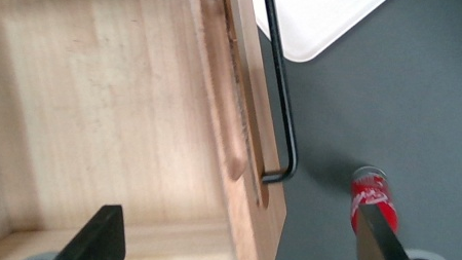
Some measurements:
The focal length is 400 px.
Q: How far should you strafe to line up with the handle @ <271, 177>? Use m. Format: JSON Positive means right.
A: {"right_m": 0.017}
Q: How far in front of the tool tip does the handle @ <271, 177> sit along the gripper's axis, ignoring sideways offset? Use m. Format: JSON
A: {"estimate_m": 0.148}
